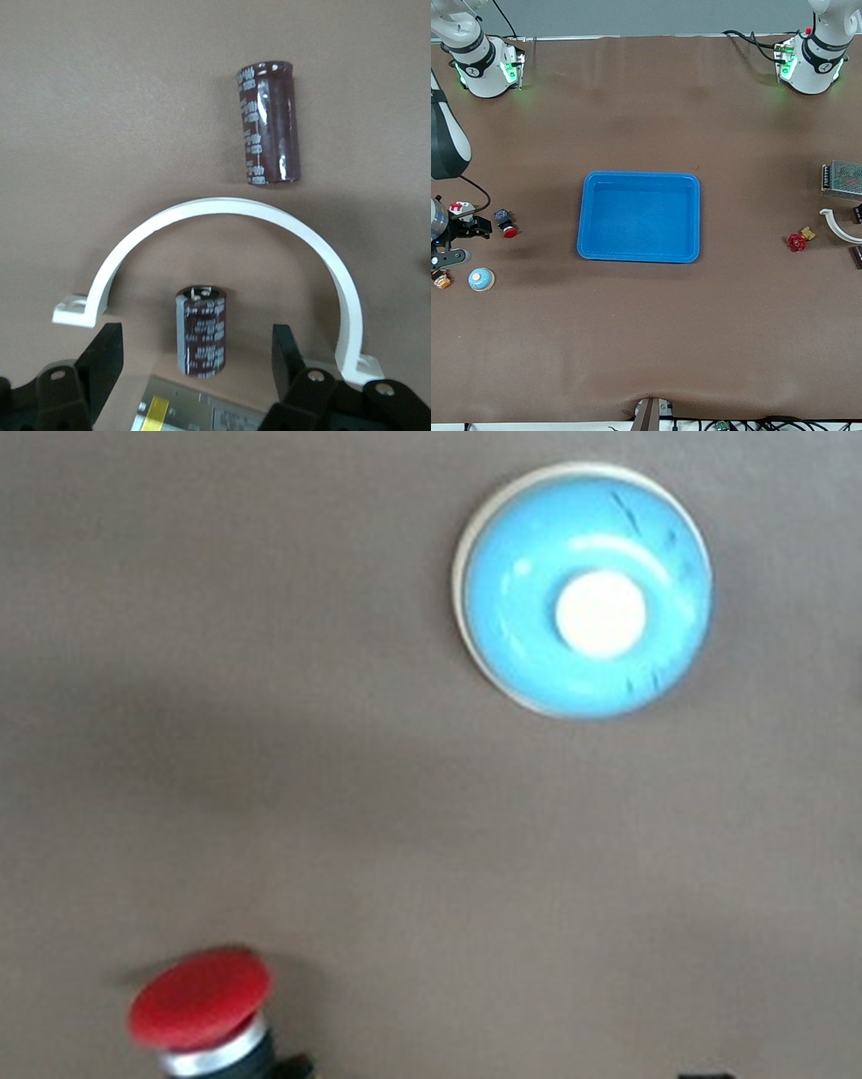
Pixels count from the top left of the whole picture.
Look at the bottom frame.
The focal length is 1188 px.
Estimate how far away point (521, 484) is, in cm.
29.5
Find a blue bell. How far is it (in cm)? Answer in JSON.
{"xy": [588, 591], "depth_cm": 26.7}
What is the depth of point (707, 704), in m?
0.312
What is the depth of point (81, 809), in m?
0.321
